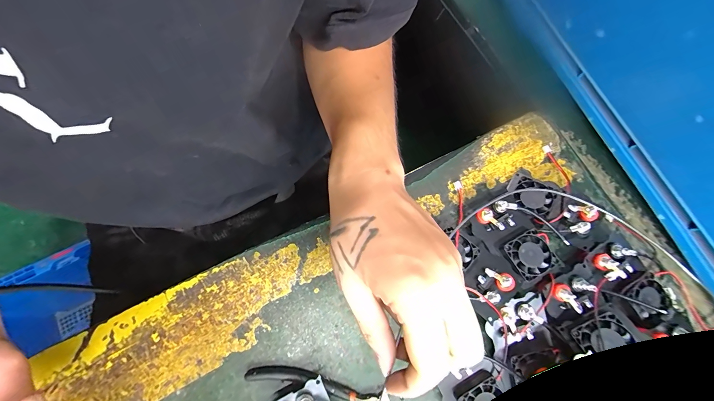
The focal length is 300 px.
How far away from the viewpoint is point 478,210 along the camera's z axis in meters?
0.312

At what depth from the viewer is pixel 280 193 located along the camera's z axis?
0.377 metres

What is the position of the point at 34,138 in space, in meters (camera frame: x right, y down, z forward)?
(-0.202, -0.039, 0.191)

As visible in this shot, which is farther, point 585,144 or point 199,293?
point 585,144

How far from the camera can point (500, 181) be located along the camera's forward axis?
34.6 centimetres

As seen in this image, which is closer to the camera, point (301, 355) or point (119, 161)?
point (119, 161)

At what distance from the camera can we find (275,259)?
31.9 cm

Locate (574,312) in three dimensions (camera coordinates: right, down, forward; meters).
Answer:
(0.206, 0.106, 0.289)

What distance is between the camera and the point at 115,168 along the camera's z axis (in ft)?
0.789

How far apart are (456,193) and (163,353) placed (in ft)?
1.109

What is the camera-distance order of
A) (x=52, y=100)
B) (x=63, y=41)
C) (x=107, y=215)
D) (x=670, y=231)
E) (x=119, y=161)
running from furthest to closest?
(x=670, y=231) > (x=107, y=215) > (x=119, y=161) > (x=52, y=100) > (x=63, y=41)

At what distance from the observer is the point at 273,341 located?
0.980 feet

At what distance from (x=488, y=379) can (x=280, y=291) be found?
0.210m

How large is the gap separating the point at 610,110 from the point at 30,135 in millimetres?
508

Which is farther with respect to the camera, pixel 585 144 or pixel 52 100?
pixel 585 144

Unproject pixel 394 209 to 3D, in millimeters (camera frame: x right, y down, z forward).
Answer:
(24, 5, 190)

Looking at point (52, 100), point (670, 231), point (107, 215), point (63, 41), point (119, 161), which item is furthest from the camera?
point (670, 231)

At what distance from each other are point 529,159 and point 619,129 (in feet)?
0.306

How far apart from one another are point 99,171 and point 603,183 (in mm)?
497

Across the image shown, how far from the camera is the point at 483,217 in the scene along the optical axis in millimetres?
310

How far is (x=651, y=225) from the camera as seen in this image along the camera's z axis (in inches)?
13.17

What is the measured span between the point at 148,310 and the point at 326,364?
0.183 metres

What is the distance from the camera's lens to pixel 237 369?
291mm
